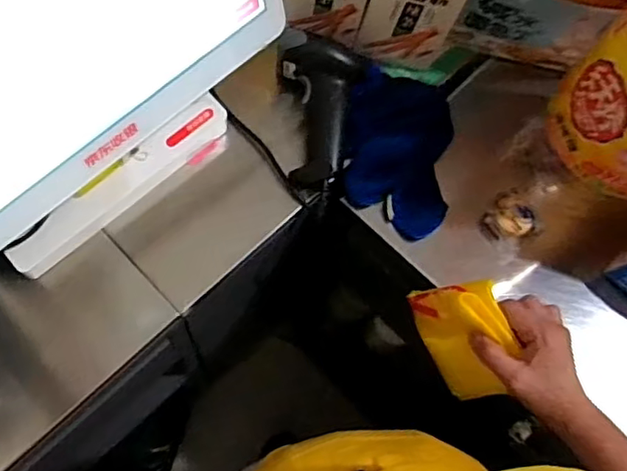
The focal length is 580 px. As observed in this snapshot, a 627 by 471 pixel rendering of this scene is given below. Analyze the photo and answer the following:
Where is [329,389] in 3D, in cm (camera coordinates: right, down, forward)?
(3.1, 32.7, 121.4)

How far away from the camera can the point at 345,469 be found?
1.414ft

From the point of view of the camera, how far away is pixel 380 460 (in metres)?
0.43

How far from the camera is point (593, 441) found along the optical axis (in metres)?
0.49

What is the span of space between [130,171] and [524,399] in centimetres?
41.4

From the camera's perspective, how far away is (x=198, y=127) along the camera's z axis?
57.5 centimetres

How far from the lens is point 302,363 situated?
4.008 ft

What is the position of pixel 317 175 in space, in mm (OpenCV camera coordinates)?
(2, -59, 584)

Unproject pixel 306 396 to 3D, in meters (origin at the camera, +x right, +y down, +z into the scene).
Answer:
(-0.018, 0.349, 1.229)

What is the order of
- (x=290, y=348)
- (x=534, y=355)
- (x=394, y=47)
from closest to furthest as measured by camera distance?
(x=534, y=355), (x=394, y=47), (x=290, y=348)

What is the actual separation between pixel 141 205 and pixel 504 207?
360 millimetres

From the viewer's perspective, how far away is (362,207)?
23.50 inches

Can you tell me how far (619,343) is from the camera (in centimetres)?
59.0

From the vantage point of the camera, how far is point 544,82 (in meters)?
0.64

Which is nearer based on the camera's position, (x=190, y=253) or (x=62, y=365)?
(x=190, y=253)

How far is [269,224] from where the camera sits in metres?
0.62

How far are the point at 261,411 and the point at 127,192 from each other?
82.0 centimetres

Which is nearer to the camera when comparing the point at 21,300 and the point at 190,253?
the point at 190,253

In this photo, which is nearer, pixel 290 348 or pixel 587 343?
pixel 587 343

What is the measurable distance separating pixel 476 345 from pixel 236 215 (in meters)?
0.27

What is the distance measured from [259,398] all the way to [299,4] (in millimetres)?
884

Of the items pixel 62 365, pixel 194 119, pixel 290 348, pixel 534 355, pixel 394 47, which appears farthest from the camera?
pixel 290 348

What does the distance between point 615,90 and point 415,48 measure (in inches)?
8.02
